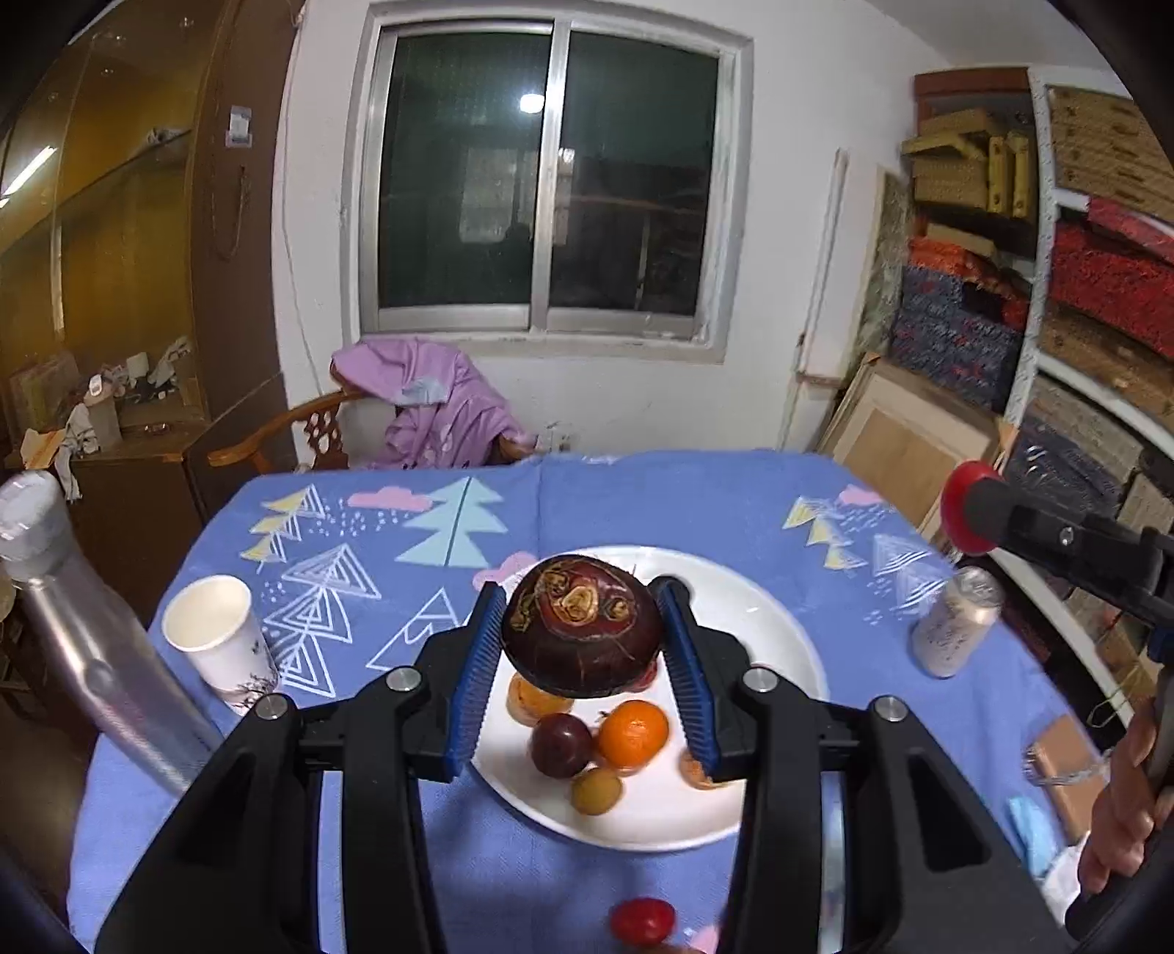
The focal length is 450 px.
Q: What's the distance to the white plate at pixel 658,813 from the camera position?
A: The depth is 21 centimetres.
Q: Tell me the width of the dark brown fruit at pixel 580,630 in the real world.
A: Around 4 centimetres across.
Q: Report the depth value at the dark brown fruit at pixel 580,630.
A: 10 centimetres from the camera.
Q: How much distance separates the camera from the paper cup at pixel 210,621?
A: Maybe 21 centimetres.
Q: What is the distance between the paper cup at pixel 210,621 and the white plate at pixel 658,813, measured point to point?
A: The distance is about 31 centimetres.
